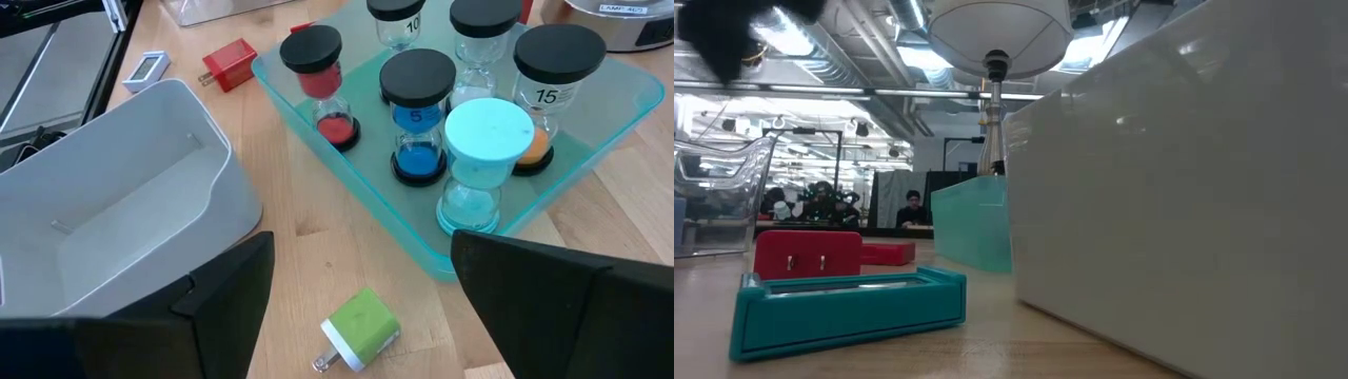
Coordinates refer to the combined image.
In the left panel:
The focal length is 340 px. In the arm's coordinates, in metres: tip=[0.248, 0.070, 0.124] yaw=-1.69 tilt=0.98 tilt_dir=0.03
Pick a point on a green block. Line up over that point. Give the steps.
Green block: pixel (358, 323)
Where the gripper would land: (395, 326)
Error right in the picture ≈ -0.021 m
Error up in the picture ≈ 0.002 m
Picture right, in the arm's axes = (cos(yaw), sin(yaw)) = (cos(-1.69), sin(-1.69)) = (-0.119, -0.993)
Picture up, in the arm's axes = (-sin(yaw), cos(yaw)) = (0.993, -0.119)
Move = error right * picture right + error up * picture up = -0.021 * (-0.119, -0.993) + 0.002 * (0.993, -0.119) = (0.004, 0.021) m
Goal = tip + move = (0.248, 0.070) + (0.004, 0.021) = (0.252, 0.091) m
Length of the move = sqrt(0.004^2 + 0.021^2) = 0.021 m
Already lined up (within 0.02 m)? 0.021 >= 0.02, so no
